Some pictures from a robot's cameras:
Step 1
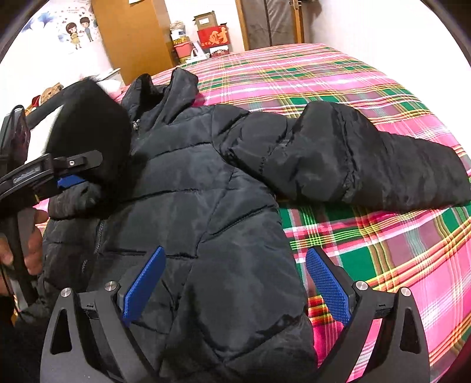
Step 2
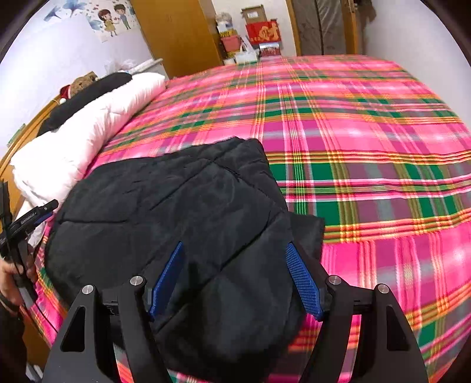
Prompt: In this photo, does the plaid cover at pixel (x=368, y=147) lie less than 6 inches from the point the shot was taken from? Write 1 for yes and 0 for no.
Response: 0

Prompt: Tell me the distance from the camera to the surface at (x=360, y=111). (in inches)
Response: 12.5

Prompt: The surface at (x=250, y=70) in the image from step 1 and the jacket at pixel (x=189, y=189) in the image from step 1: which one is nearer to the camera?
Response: jacket at pixel (x=189, y=189) in the image from step 1

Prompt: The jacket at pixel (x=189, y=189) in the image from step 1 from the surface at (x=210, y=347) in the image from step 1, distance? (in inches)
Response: 6.4

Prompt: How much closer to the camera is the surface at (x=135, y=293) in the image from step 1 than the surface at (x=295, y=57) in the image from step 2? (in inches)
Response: 24.7

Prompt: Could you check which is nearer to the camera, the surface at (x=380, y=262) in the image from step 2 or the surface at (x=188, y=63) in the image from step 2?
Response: surface at (x=380, y=262) in the image from step 2

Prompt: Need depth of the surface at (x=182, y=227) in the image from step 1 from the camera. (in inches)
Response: 6.7

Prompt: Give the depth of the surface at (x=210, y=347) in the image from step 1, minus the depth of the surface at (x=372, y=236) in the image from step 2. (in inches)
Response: -3.1

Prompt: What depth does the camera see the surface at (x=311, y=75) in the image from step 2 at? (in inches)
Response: 19.7

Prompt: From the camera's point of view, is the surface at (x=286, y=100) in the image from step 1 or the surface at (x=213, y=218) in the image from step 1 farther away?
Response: surface at (x=286, y=100) in the image from step 1

